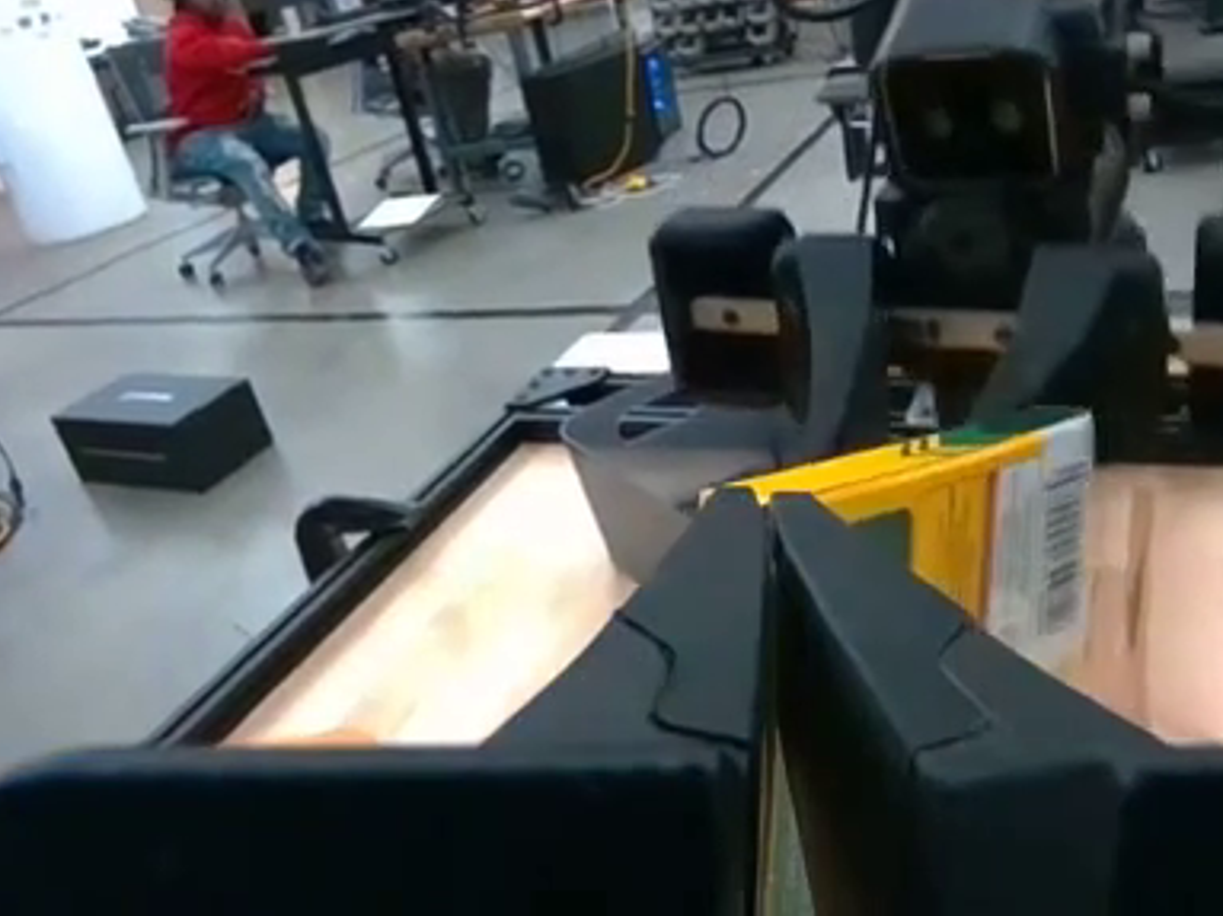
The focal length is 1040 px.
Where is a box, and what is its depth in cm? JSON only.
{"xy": [164, 432], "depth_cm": 267.6}
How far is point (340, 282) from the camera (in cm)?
419.0
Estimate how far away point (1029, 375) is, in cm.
23.3
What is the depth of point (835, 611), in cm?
7.7
